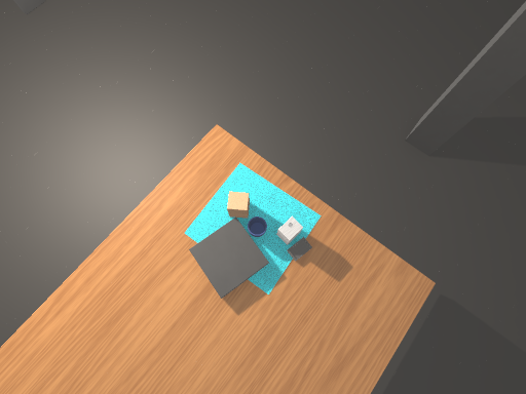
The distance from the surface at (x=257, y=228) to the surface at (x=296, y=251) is 15.1 cm.
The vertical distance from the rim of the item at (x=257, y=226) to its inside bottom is 4.9 cm.
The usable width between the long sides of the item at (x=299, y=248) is 3.6 cm.
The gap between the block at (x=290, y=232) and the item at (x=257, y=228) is 3.6 cm.
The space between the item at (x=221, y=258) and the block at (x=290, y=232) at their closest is 7.8 cm.
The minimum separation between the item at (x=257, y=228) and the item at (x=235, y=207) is 1.9 cm.
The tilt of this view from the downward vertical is 18°.
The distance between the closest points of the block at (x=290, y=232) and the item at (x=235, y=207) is 11.1 cm.
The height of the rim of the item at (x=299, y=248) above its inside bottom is 0.8 cm.
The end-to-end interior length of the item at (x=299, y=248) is 6.3 cm.
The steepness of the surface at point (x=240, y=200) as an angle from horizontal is 0°.
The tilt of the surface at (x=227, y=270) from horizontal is 0°.
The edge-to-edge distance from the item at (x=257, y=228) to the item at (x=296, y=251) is 9.1 cm.
